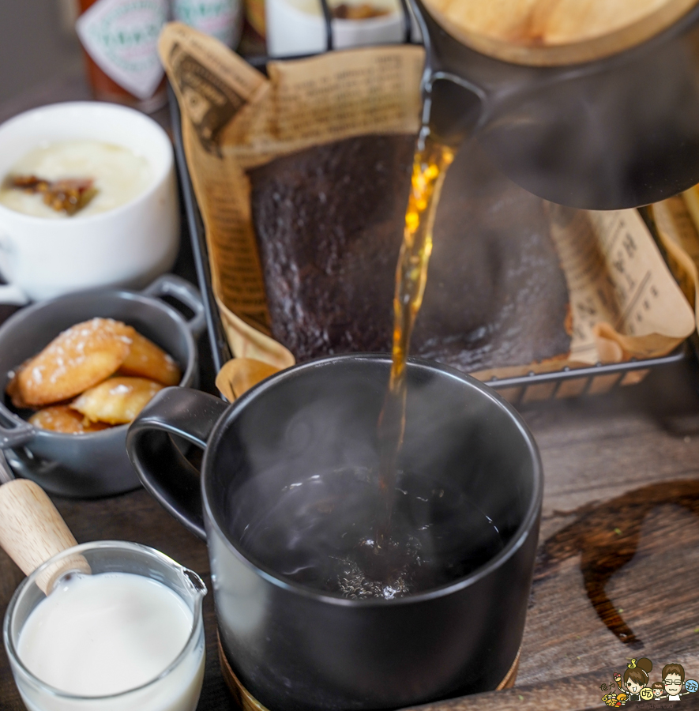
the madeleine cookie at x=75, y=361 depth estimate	14.3 inches.
